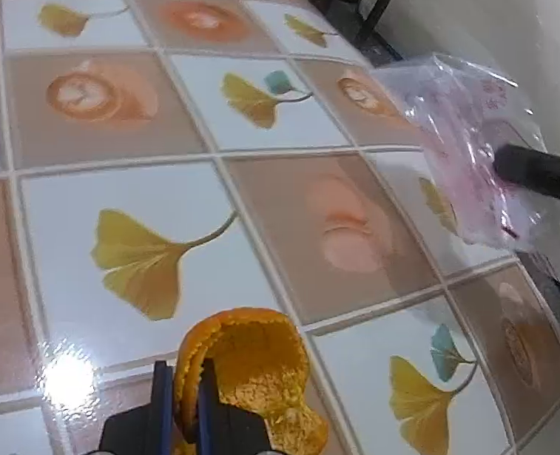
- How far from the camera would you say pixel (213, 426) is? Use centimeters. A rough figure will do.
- 9 centimeters
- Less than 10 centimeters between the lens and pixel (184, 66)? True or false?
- False
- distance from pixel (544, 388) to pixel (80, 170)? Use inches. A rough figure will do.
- 11 inches
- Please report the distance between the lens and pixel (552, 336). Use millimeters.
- 257 millimeters
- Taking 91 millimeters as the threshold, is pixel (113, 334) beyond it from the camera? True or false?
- True
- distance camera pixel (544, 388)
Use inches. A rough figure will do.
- 9 inches
